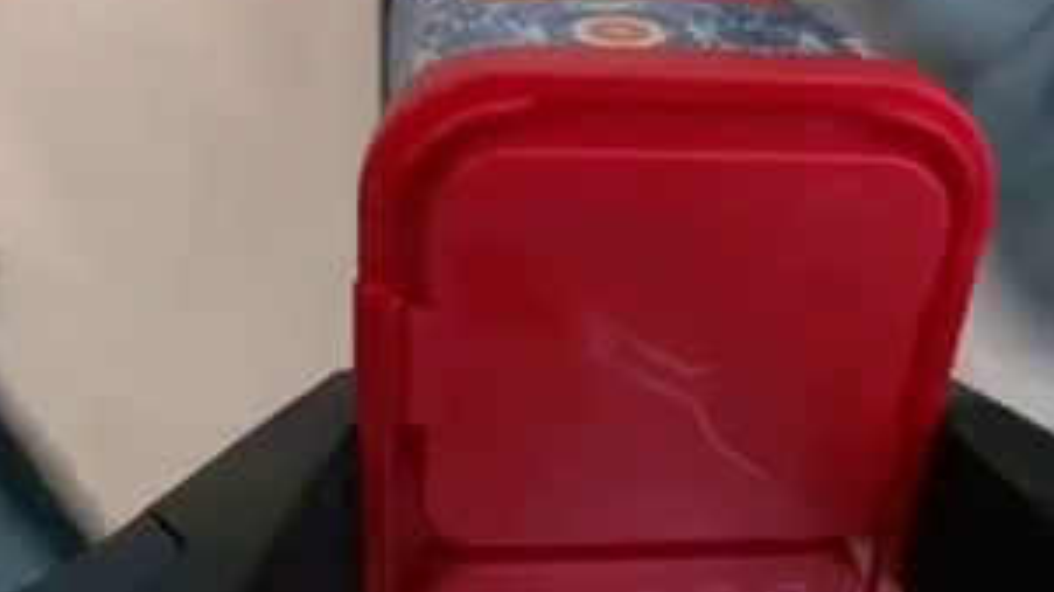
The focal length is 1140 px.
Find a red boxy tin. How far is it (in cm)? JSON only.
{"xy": [677, 190], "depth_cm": 8.0}
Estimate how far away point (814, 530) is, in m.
0.092
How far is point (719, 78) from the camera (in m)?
0.078
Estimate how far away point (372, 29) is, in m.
0.245
